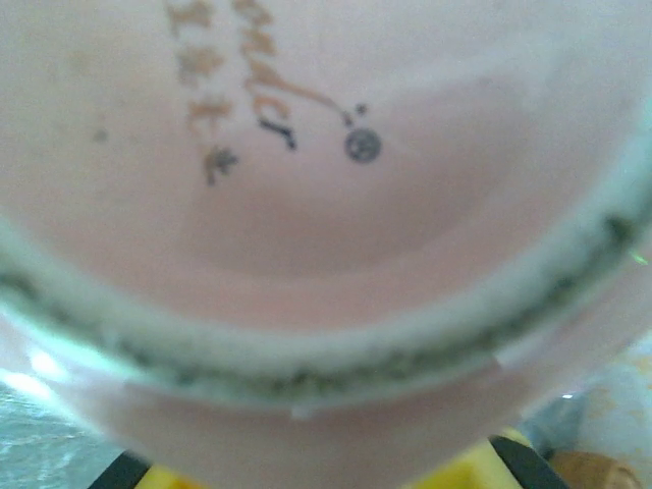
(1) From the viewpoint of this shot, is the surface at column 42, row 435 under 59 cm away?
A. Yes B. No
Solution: A
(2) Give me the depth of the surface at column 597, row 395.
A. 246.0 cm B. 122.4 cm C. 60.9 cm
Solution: C
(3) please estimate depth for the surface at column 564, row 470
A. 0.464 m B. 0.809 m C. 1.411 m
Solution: A
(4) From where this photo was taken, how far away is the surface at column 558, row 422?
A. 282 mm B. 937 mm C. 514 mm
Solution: C
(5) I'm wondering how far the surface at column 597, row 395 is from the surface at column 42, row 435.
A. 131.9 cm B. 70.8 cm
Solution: B
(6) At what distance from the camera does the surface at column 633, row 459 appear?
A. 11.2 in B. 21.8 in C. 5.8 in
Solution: B
